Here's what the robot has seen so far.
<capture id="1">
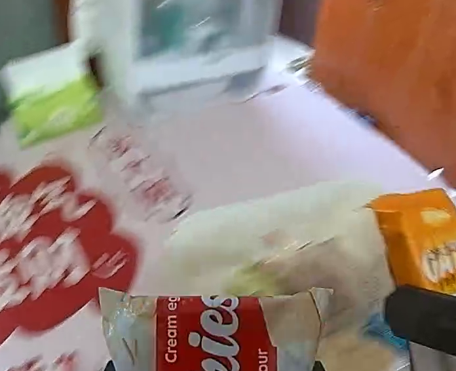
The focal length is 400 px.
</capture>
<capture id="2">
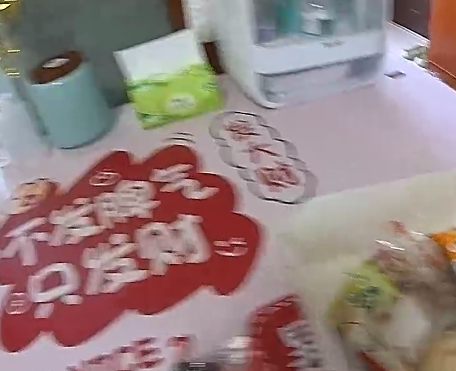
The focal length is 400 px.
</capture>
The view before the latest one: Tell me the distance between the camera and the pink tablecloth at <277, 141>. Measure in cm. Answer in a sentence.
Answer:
The pink tablecloth at <277, 141> lies at roughly 61.7 cm from the camera.
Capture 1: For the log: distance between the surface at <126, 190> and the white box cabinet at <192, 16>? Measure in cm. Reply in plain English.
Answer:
Straight-line distance, the surface at <126, 190> to the white box cabinet at <192, 16>: 27.2 cm.
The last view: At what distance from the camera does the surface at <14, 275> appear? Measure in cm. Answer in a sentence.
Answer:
The distance between the lens and the surface at <14, 275> is 42.9 cm.
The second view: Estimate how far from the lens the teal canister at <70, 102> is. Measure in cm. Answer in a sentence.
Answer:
The distance between the lens and the teal canister at <70, 102> is 56.2 cm.
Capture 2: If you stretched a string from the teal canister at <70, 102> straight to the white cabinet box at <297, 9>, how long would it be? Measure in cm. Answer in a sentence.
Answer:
A straight line from the teal canister at <70, 102> to the white cabinet box at <297, 9> would be 34.9 cm long.
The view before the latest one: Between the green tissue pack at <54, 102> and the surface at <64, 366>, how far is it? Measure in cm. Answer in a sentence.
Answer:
distance from the surface at <64, 366> to the green tissue pack at <54, 102> is roughly 39.1 cm
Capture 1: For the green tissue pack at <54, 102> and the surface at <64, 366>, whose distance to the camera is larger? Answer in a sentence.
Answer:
In terms of distance to the camera, between the green tissue pack at <54, 102> and the surface at <64, 366> the larger belongs to the green tissue pack at <54, 102>.
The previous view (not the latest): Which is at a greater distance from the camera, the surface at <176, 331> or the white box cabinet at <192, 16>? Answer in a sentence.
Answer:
Out of the surface at <176, 331> and the white box cabinet at <192, 16>, the one further from the camera is the white box cabinet at <192, 16>.
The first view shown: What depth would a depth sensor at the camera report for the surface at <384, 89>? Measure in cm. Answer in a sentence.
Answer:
The picture puts the surface at <384, 89> at a depth of 197.9 cm.
